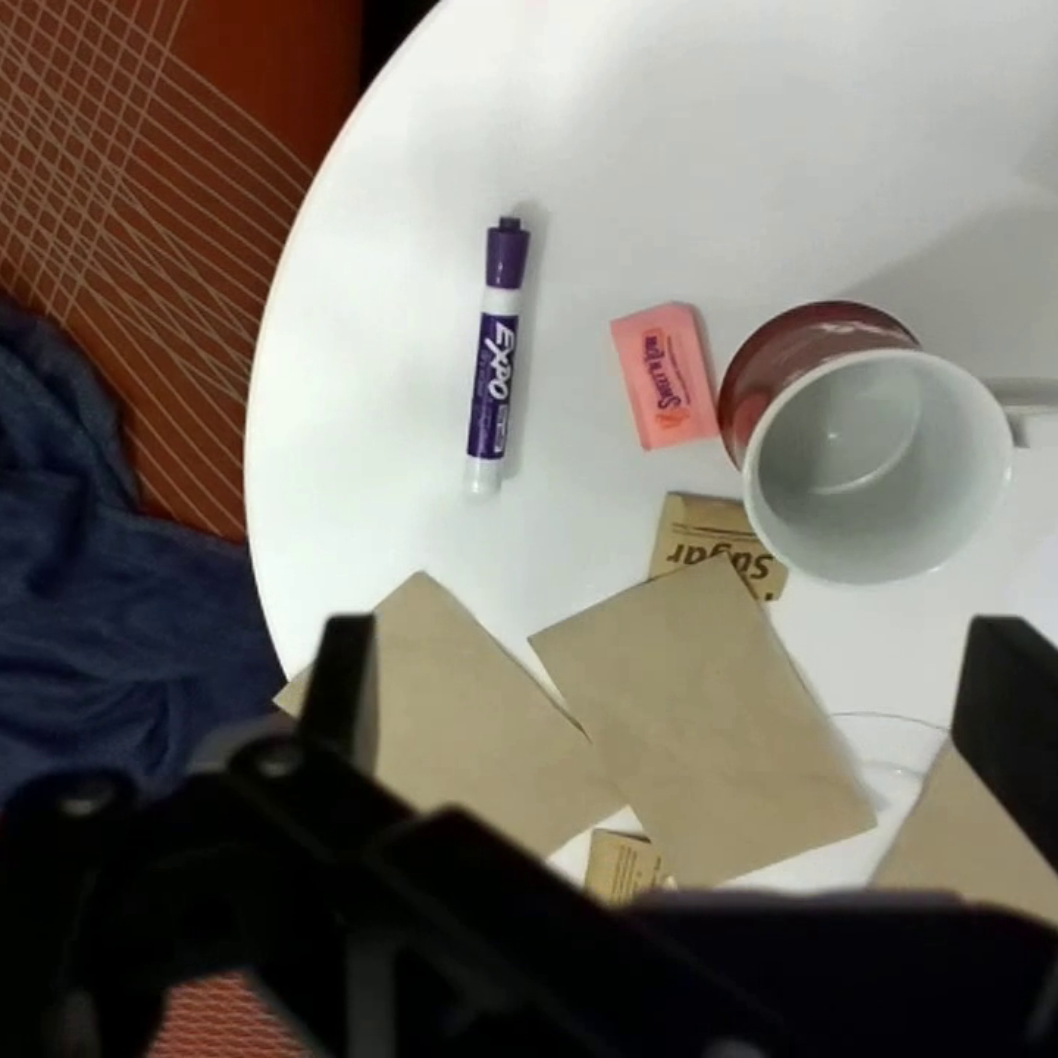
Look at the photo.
Q: Length of the pink packet?
A: 6.1 centimeters
Q: Please tell me the depth of the pink packet as seen from the camera.
A: 46.2 centimeters
Q: How wide is the pink packet, for grasping purposes?
A: 3.5 centimeters
